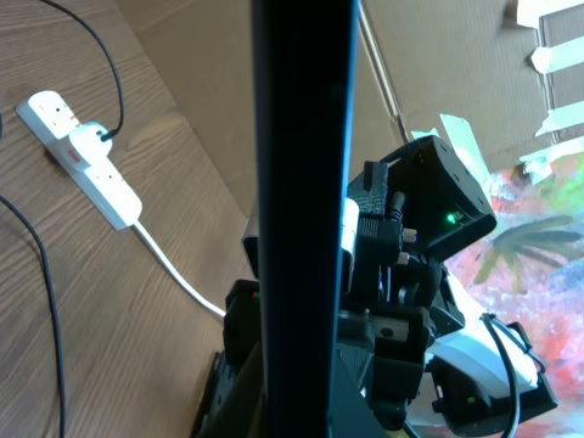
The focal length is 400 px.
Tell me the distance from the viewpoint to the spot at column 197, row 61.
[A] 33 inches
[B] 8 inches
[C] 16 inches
[A]
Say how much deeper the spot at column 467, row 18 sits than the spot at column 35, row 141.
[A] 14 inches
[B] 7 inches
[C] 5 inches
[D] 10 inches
[D]
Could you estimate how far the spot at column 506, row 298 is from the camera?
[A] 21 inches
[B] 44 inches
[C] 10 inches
[B]
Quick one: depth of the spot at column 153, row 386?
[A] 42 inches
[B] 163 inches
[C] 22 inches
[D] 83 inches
[C]
